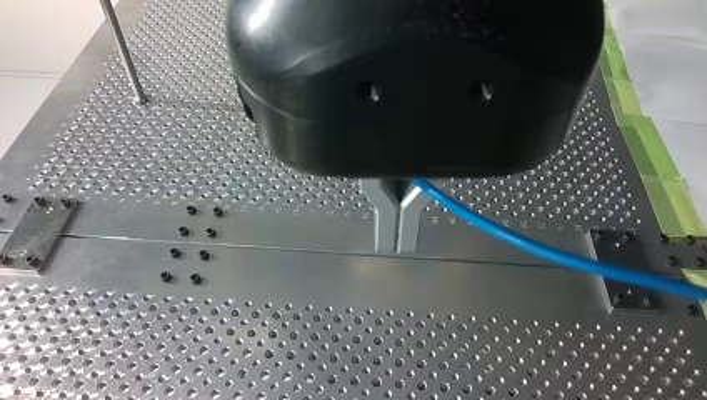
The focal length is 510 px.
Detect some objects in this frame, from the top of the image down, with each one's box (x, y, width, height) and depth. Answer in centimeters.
metal rod: [100, 0, 47, 105], 64.5 cm
green tape: [600, 13, 105, 224], 60.6 cm

